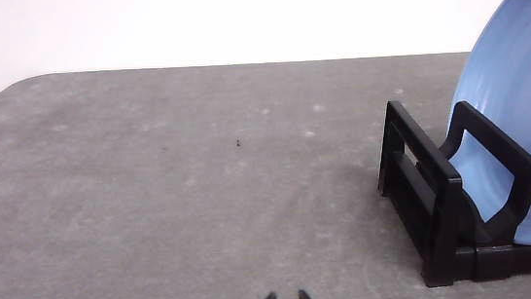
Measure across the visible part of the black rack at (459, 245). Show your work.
Actual span ≈ 12.3 cm
Edges: (470, 105), (488, 280)
Span in the image = √((488 - 470)² + (280 - 105)²) = 176 px
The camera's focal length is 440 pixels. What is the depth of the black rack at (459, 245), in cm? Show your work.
Depth = focal length · actual span / span in the image = 440 · 12.3 / 176 = 30.8 cm
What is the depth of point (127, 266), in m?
0.306
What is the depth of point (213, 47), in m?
0.680
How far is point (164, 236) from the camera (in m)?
0.333
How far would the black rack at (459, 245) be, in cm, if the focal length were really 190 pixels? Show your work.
Depth = focal length · actual span / span in the image = 190 · 12.3 / 176 = 13.3 cm
